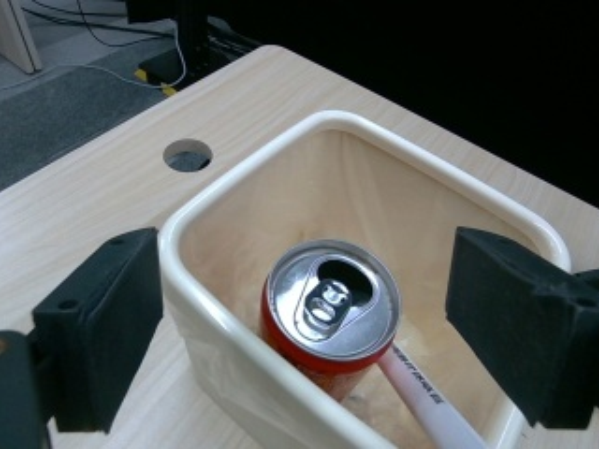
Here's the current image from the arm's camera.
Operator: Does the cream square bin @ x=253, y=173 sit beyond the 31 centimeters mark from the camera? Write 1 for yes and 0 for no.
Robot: 0
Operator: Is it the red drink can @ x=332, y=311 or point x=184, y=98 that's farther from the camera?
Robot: The farther one is point x=184, y=98.
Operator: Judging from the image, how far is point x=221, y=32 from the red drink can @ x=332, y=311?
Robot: approx 168.5 centimeters
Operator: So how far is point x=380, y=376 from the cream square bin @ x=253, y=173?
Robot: I'd say 18.5 centimeters.
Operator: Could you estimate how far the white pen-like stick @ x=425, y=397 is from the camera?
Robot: The camera is 16.2 centimeters from the white pen-like stick @ x=425, y=397.
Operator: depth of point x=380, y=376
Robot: About 29.9 centimeters from the camera.
